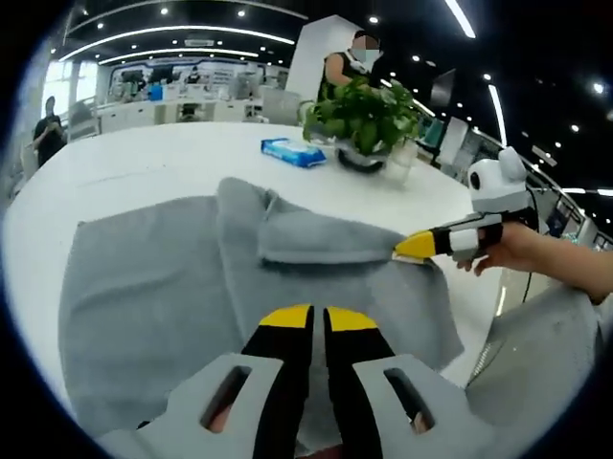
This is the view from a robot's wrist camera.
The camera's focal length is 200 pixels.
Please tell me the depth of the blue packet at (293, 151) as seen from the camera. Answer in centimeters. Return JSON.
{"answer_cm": 50.8}
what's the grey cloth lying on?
the white table
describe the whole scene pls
A grey cloth is spread on a white table, with a yellow-tipped gripper in someone's hand at its right side and another pair of yellow-tipped jaws in the foreground. A leafy green plant and a small packet sit further back on the table. Behind that is a large room with a dark ceiling, strip lights, desks and a few people.
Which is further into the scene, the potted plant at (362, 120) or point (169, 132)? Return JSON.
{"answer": "point (169, 132)"}
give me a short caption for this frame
A hand-held gripper with yellow tips holds the edge of a grey cloth on a white table.
